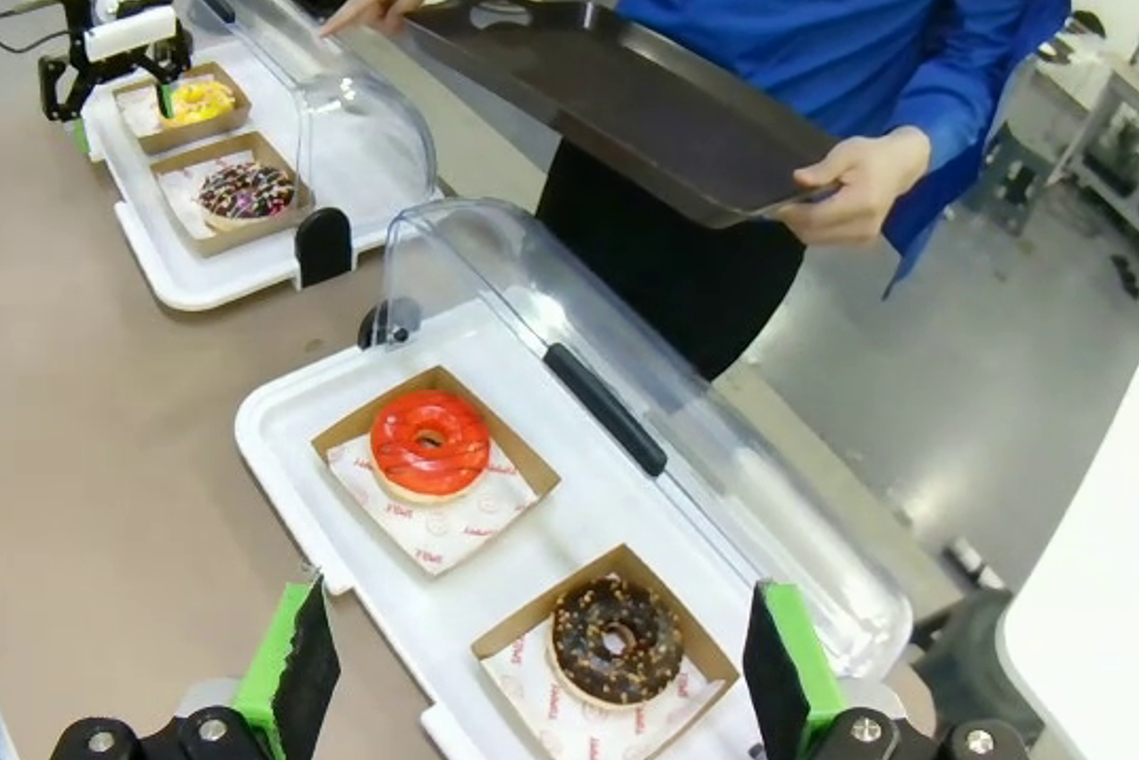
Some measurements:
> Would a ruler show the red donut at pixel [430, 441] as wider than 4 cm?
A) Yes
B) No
A)
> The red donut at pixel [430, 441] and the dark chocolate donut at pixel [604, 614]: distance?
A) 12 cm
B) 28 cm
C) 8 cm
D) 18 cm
D)
